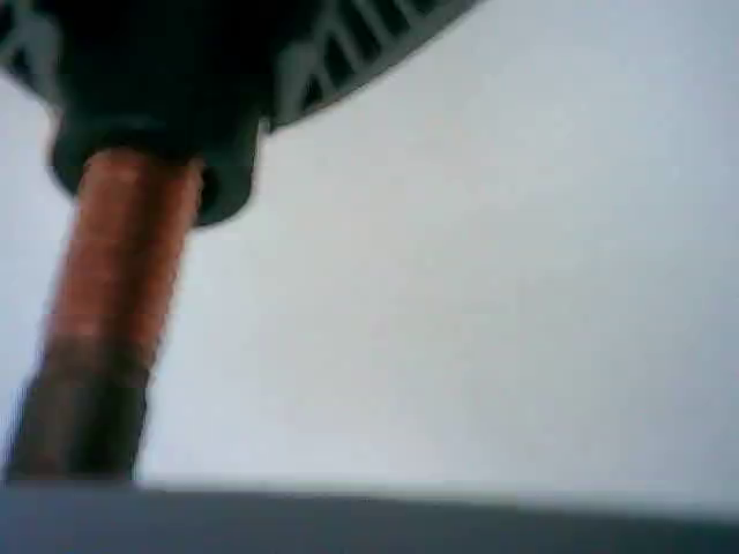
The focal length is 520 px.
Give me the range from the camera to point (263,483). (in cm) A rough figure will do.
Point (263,483) sits about 19 centimeters away.
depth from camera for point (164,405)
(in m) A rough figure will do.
Roughly 0.20 meters from the viewpoint.
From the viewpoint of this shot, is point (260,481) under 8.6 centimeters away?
no
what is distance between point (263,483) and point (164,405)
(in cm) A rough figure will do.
It's about 5 centimeters.
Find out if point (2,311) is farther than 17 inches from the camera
no
